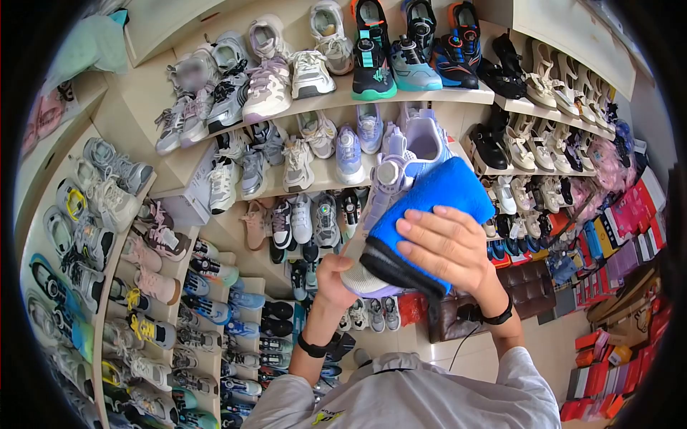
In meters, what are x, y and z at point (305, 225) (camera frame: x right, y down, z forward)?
(-0.182, 0.022, 0.905)

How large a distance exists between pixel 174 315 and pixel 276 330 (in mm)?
751

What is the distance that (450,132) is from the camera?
789mm

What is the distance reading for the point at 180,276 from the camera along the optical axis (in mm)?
565

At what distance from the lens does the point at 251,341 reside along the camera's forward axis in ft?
3.173

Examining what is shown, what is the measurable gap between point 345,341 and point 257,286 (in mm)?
949

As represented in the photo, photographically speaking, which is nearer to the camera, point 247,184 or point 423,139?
point 423,139

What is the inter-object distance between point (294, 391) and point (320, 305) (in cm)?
18.4

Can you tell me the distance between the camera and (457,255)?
0.633 feet

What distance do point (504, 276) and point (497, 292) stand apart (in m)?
1.282

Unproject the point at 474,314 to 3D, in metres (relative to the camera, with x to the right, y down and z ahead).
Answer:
(0.230, 0.172, 0.327)

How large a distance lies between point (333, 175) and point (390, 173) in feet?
1.710

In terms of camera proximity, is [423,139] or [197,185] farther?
[197,185]

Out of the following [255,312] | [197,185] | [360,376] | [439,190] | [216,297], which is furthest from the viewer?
[255,312]

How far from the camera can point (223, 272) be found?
2.603 feet

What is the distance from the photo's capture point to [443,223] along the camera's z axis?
19.6 centimetres

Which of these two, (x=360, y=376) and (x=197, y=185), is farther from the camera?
(x=197, y=185)

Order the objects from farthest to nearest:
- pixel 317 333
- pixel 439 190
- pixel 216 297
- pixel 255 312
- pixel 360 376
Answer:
pixel 255 312
pixel 216 297
pixel 360 376
pixel 317 333
pixel 439 190

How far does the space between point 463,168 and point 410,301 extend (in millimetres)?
1390

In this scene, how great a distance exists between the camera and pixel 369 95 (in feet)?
1.223

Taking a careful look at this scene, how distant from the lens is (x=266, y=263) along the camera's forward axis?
116.2cm

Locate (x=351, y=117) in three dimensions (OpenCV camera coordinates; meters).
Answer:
(0.011, -0.389, 0.766)

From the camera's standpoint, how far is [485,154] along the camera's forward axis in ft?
2.148
